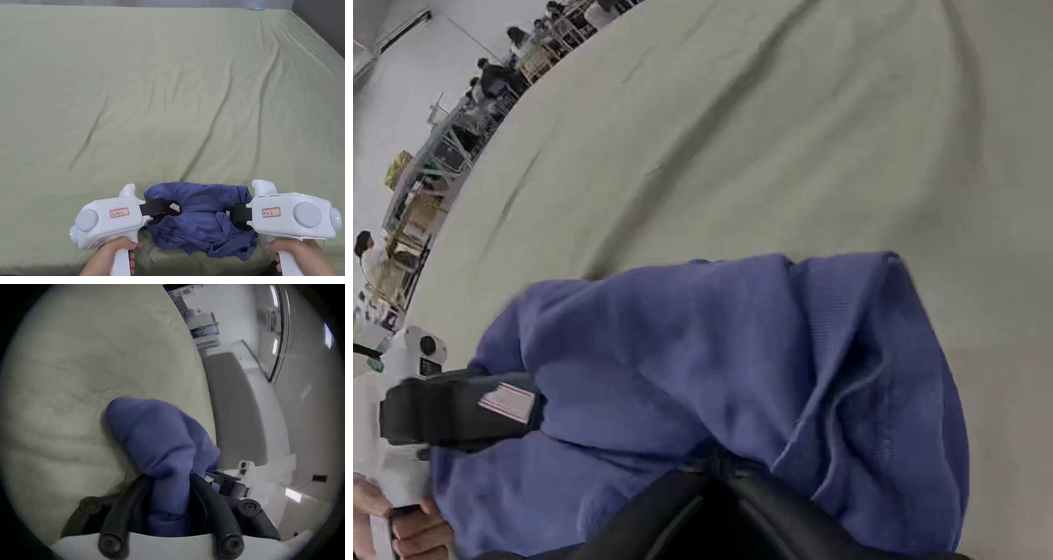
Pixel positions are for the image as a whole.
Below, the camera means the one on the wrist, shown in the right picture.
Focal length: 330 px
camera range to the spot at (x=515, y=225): 36 cm
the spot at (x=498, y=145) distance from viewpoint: 85 cm
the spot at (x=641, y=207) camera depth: 22 cm
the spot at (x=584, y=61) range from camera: 71 cm
